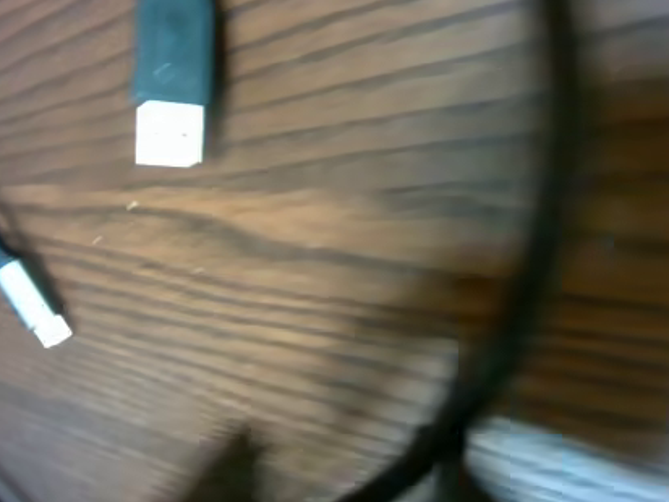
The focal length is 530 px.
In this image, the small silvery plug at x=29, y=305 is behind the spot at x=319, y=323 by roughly 4 cm.
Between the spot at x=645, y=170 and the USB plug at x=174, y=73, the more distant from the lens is the USB plug at x=174, y=73.
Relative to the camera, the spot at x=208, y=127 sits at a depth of 12 cm.
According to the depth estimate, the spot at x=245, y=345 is 13 cm from the camera.
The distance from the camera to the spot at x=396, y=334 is 11 cm.
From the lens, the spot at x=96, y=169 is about 15 cm away.
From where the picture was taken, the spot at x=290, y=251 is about 12 cm away.
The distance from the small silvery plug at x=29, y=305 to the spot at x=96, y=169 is 5 cm.
